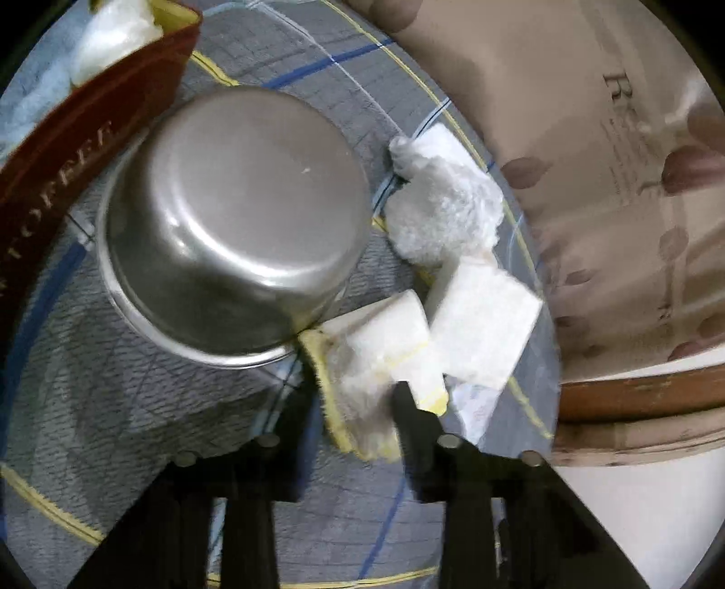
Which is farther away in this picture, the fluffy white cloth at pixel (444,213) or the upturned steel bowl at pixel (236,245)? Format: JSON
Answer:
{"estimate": "fluffy white cloth"}
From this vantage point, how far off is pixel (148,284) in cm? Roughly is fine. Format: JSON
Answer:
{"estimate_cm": 7}
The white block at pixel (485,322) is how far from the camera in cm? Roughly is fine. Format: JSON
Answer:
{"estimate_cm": 15}
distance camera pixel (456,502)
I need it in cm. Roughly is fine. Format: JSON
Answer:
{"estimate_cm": 5}
